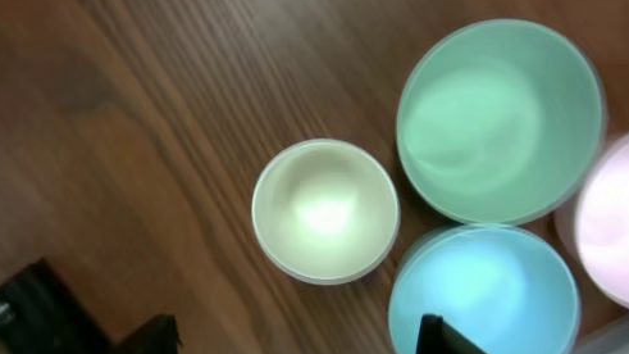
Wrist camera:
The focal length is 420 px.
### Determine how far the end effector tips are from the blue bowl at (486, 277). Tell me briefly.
Something like 25.0 cm.

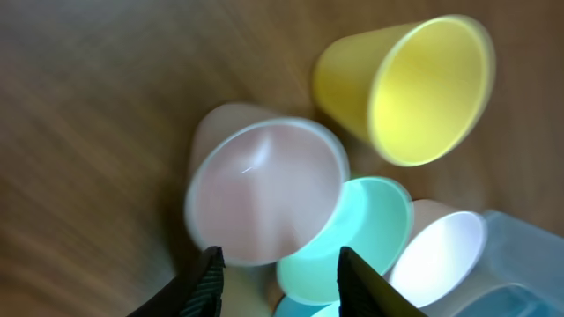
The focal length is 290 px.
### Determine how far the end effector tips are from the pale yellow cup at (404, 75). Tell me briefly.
Something like 16.0 cm.

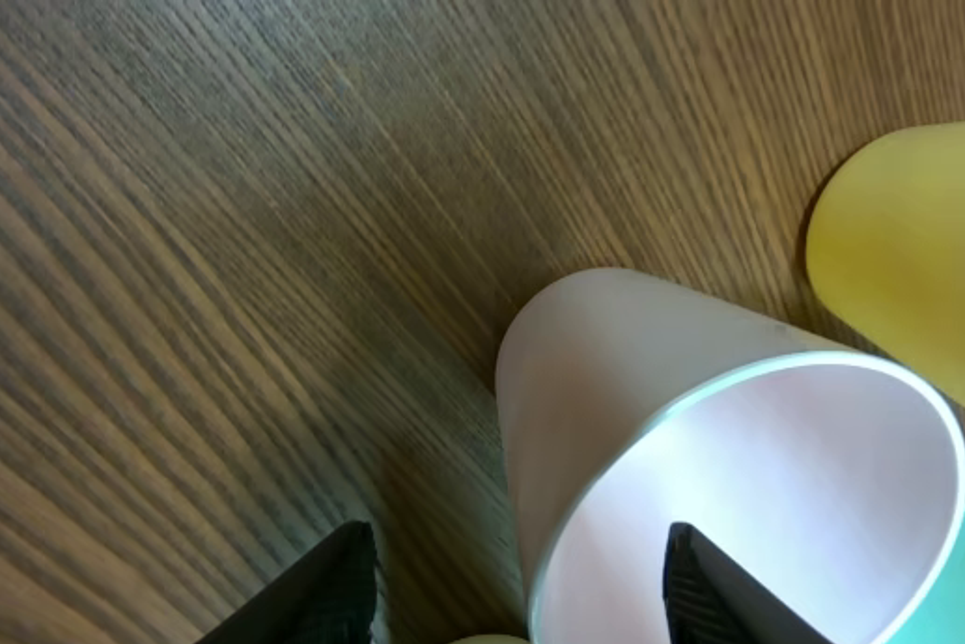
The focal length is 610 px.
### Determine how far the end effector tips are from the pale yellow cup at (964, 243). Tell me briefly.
Something like 10.5 cm.

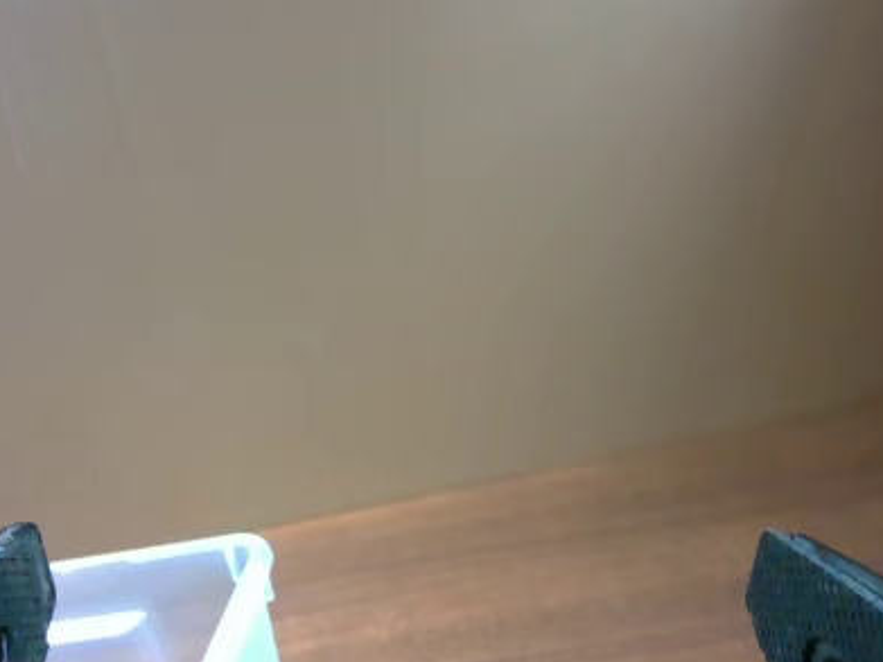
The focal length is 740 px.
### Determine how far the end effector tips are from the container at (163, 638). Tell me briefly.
Something like 42.6 cm.

